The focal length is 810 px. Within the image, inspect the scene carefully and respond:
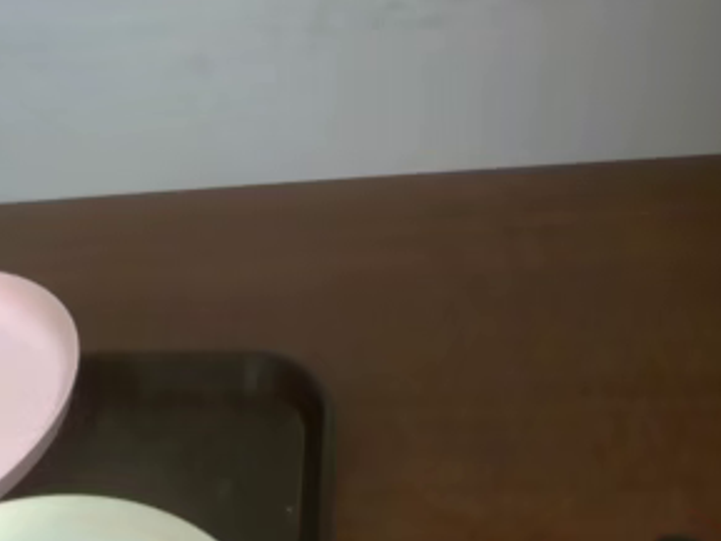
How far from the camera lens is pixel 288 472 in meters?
0.343

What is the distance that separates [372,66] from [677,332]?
27.9cm

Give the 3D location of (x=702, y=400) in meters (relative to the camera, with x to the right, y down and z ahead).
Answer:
(0.151, 0.058, 0.385)

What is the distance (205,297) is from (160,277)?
42mm

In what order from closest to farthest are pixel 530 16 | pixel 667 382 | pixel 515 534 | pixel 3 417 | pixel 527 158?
1. pixel 515 534
2. pixel 3 417
3. pixel 667 382
4. pixel 530 16
5. pixel 527 158

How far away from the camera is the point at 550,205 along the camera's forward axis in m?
0.570

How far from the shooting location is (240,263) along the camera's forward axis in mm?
512

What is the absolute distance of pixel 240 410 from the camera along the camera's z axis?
1.241 ft

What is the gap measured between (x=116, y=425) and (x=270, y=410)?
74mm

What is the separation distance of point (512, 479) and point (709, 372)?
12.4cm

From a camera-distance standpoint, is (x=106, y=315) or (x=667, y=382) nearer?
(x=667, y=382)

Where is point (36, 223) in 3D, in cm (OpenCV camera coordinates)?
(-24.2, -3.6, 57.8)

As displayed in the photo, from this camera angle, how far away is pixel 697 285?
473mm

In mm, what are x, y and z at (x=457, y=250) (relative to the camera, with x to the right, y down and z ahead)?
(58, -12, 517)

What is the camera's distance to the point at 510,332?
1.433ft

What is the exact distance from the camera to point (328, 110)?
0.601 meters

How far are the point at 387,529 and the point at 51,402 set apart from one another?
0.164m

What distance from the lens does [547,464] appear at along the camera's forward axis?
34.9 cm

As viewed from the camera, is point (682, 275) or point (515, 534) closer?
point (515, 534)

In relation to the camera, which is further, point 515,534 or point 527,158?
point 527,158

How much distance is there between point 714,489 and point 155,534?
218 millimetres

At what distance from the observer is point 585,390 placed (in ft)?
1.290

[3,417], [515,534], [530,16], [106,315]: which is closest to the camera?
[515,534]
